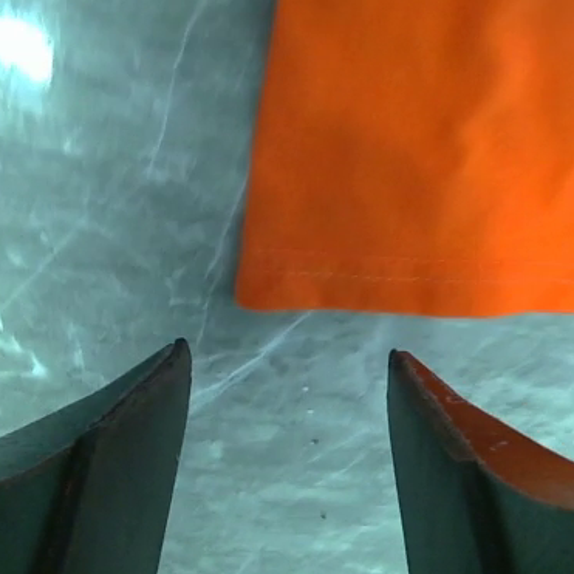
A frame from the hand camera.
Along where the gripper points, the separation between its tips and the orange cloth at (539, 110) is 5.2 centimeters.
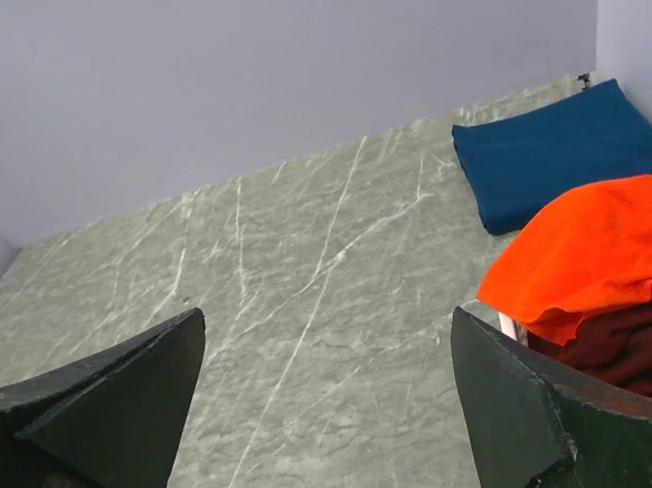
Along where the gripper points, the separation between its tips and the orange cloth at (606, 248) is 10.8 centimeters.
